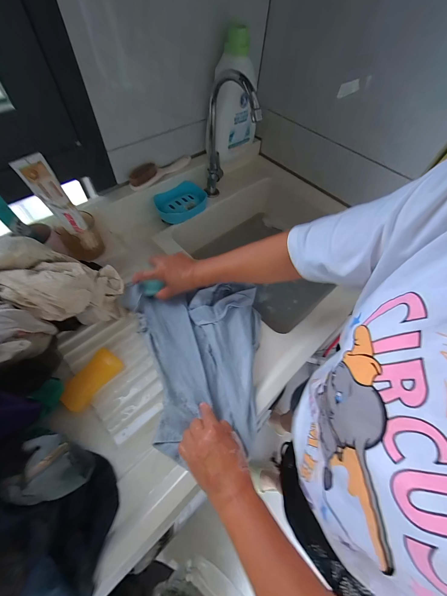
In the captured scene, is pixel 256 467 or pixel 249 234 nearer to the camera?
pixel 249 234

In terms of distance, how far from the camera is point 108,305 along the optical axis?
48.4 centimetres

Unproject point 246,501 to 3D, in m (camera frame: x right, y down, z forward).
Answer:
(0.028, 0.243, 0.286)

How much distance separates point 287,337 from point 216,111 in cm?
58.4

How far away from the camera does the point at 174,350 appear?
464 mm

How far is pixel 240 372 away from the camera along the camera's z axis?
43.3 cm

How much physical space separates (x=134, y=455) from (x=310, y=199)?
31.60 inches

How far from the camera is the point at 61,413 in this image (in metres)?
0.394

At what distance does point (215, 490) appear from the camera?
298 millimetres

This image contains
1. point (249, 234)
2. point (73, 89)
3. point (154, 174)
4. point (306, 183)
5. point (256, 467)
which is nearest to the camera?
point (73, 89)

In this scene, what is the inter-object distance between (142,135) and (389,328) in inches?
37.32

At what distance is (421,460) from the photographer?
0.537ft

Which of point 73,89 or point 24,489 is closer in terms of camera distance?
point 24,489

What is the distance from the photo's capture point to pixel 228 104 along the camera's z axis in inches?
23.17

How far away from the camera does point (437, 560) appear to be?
14.0 cm

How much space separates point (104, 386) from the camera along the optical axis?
432mm

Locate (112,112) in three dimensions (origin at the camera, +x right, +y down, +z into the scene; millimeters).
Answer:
(-363, -606, 782)

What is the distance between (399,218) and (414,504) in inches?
8.83

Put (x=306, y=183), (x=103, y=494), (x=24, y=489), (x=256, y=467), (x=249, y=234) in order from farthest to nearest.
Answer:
(x=256, y=467), (x=249, y=234), (x=306, y=183), (x=103, y=494), (x=24, y=489)

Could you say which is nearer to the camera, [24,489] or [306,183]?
[24,489]

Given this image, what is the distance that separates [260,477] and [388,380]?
107.4 centimetres

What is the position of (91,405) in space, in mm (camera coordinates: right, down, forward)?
(-228, 186, 412)

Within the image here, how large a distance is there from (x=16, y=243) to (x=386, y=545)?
23.57 inches
